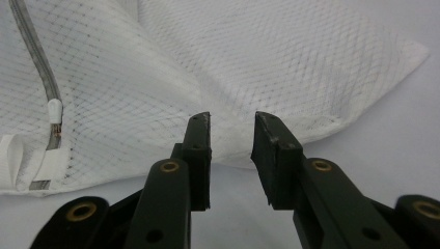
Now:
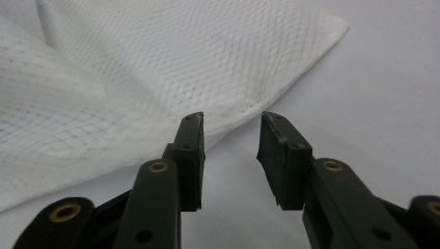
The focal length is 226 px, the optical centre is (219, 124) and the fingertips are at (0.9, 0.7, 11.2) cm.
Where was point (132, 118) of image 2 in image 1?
[219, 117]
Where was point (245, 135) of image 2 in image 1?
[324, 148]
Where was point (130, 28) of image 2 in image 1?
[203, 30]
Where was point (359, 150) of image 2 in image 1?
out of view
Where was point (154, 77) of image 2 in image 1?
[229, 81]
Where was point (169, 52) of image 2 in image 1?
[243, 58]
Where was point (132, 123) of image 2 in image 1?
[218, 122]
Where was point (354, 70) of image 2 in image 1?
[434, 98]
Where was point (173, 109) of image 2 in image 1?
[249, 115]
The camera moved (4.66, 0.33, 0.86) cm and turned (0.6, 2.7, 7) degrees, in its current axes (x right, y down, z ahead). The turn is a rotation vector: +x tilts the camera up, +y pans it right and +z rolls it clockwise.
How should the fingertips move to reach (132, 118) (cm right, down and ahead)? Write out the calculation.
Same point in image 1: (219, 117)
Lens distortion: small
Corrected for the turn = (219, 117) rotated by (-0.6, -2.7, -7) degrees = (208, 120)
Parallax in x = 208 - 132 = 76 px
Pixels from centre = 208 - 219 = -11 px
Depth = (focal length * move right - pixels from centre * move ahead) / parallax = (226 * 4.66 - (-11) * 0.86) / 76 = (1053.16 - (-9.46)) / 76 = 1062.62 / 76 = 14.0 cm
Right of the camera = (x - centre x) * depth / focal length = (132 - 219) * 14.0 / 226 = -5.4 cm
Down from the camera = (y - centre y) * depth / focal length = (118 - 124) * 14.0 / 226 = -0.4 cm
Offset = (right, down, depth) - fingertips = (-5.4, -0.4, 14.0) - (0.9, 0.7, 11.2) = (-6.3, -1.1, 2.8) cm
Between the fingers? no
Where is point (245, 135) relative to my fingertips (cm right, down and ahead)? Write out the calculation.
Same point in image 1: (324, 148)
Lens distortion: small
Corrected for the turn = (324, 148) rotated by (-0.6, -2.7, -7) degrees = (314, 138)
Parallax in x = 314 - 245 = 69 px
Pixels from centre = 314 - 219 = 95 px
Depth = (focal length * move right - pixels from centre * move ahead) / parallax = (226 * 4.66 - 95 * 0.86) / 69 = (1053.16 - 81.7) / 69 = 971.46 / 69 = 14.1 cm
Right of the camera = (x - centre x) * depth / focal length = (245 - 219) * 14.1 / 226 = 1.6 cm
Down from the camera = (y - centre y) * depth / focal length = (135 - 124) * 14.1 / 226 = 0.7 cm
Offset = (right, down, depth) - fingertips = (1.6, 0.7, 14.1) - (0.9, 0.7, 11.2) = (0.7, 0.0, 2.9) cm
Between the fingers? no
